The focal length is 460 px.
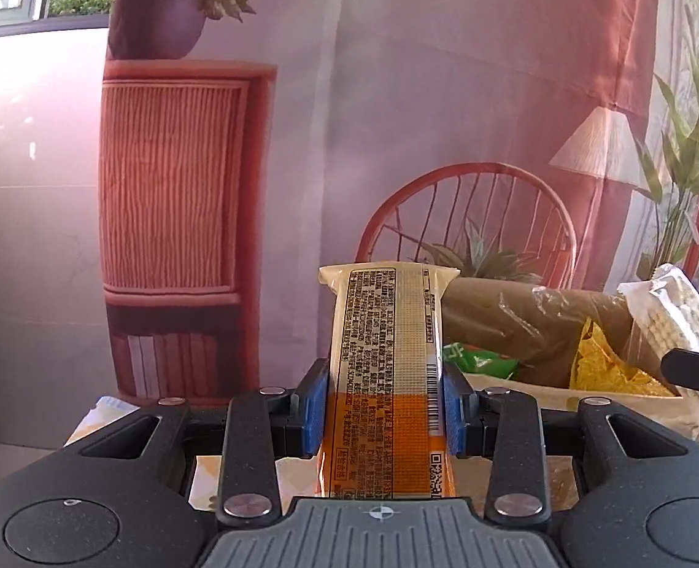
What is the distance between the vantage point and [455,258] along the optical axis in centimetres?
65.6

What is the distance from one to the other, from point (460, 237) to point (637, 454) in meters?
0.588

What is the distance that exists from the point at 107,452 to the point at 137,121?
1.583 ft

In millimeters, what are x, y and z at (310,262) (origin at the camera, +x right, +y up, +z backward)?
(-51, 28, -599)

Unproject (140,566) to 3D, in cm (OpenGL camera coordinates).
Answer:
(-2.8, -3.7, -4.8)

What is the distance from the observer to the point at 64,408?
92.3 centimetres

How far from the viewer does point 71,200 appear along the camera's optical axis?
0.764 m

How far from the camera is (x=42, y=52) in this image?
64.0 cm

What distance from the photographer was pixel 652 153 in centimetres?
69.0

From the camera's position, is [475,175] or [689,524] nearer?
[689,524]

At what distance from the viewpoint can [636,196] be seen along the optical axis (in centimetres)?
71.6

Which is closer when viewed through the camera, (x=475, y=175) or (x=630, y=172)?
(x=475, y=175)

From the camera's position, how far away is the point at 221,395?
0.625 metres

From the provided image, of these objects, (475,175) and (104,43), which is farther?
(104,43)

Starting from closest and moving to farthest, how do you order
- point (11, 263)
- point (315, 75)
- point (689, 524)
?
point (689, 524), point (315, 75), point (11, 263)

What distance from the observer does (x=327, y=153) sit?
54.6cm

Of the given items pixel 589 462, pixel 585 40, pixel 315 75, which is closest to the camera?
pixel 589 462

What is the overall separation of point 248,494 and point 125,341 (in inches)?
22.54

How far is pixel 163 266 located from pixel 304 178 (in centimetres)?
20.6

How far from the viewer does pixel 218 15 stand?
439 mm

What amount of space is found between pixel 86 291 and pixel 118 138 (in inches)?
19.56

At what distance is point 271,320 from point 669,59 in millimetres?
832

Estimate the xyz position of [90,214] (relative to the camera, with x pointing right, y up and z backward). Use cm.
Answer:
(-50.5, 12.7, -78.3)
